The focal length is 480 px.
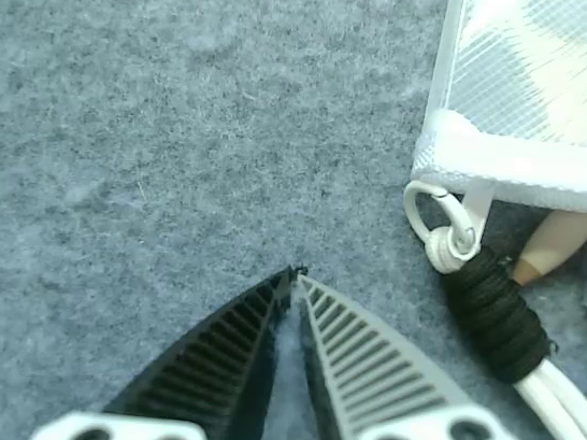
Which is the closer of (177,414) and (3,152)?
(177,414)

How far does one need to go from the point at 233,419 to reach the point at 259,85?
91 mm

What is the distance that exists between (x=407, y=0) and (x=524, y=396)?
11.2 cm

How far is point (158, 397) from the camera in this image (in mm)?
83

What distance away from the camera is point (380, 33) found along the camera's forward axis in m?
0.140

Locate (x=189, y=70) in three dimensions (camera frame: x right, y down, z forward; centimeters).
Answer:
(-3.0, -4.3, 14.0)

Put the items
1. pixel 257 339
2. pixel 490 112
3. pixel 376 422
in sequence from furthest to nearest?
pixel 490 112 > pixel 257 339 > pixel 376 422

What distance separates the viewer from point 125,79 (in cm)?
13.9

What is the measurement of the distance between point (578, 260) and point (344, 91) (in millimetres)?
79

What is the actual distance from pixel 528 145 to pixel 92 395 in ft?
0.414

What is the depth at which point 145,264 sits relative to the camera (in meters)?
0.134

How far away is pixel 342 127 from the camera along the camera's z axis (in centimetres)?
13.7

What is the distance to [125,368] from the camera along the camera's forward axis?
132mm

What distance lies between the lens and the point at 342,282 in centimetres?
13.3

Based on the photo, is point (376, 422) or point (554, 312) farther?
point (554, 312)

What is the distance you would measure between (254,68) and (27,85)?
6.4cm

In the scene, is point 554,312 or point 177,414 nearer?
point 177,414

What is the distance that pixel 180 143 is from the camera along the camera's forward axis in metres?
0.138

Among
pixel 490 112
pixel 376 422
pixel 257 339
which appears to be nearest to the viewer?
pixel 376 422

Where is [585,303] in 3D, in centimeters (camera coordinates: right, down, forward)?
(7.8, 2.2, 12.8)

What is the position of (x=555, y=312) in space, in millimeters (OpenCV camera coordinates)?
(71, 25, 130)

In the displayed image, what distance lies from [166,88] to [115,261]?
0.050 metres

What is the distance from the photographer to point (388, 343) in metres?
0.093
